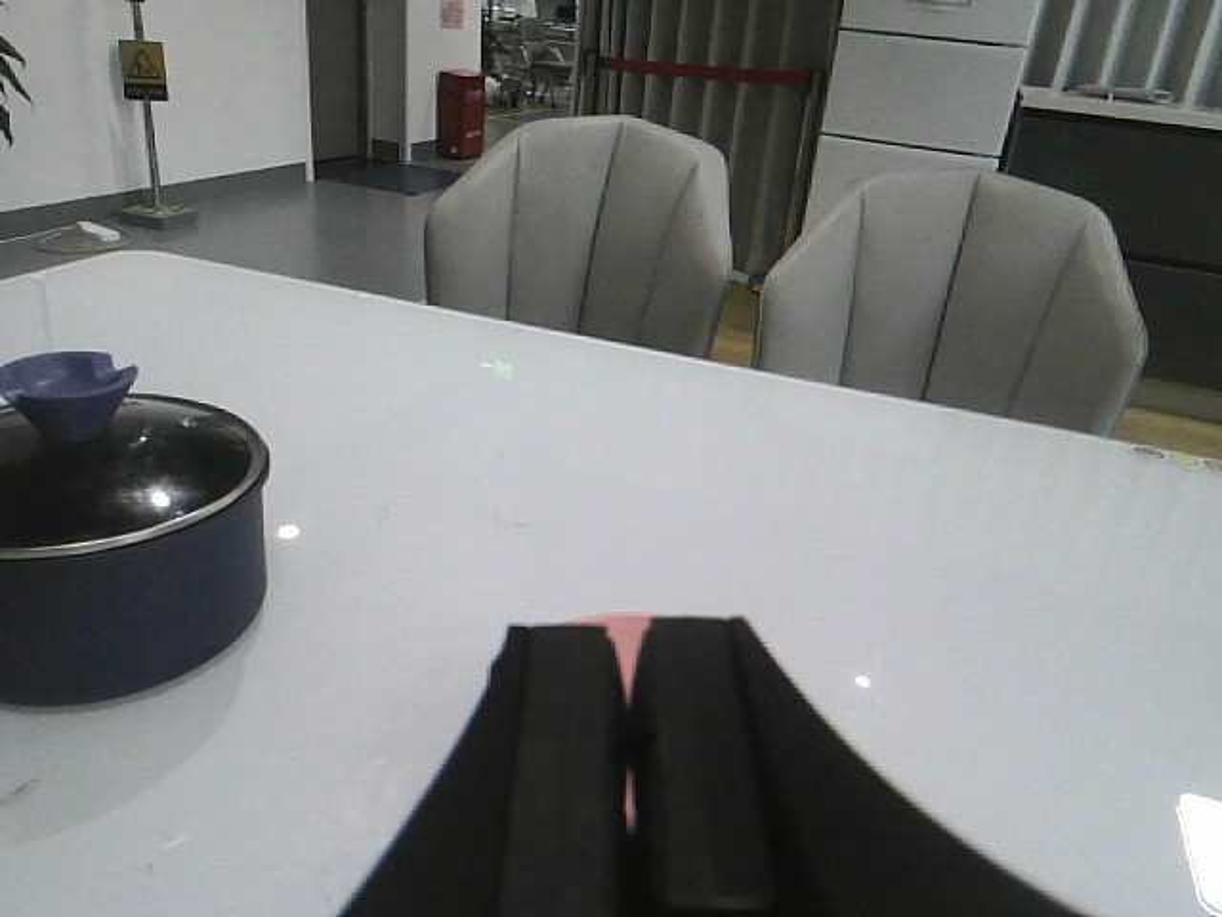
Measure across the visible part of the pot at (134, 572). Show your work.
Physical size ~ 15.5 cm
Opposite edges: (134, 367), (134, 690)
Size in pixels = 690 - 367 = 323 px
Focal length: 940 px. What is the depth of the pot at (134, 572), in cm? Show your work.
Distance from the camera = focal length * physical size / size in pixels = 940 * 15.5 / 323 = 45.1 cm
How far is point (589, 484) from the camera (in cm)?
69.2
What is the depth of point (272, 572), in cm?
55.3
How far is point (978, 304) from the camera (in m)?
1.272
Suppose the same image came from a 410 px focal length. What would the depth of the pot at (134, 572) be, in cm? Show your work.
Distance from the camera = focal length * physical size / size in pixels = 410 * 15.5 / 323 = 19.7 cm
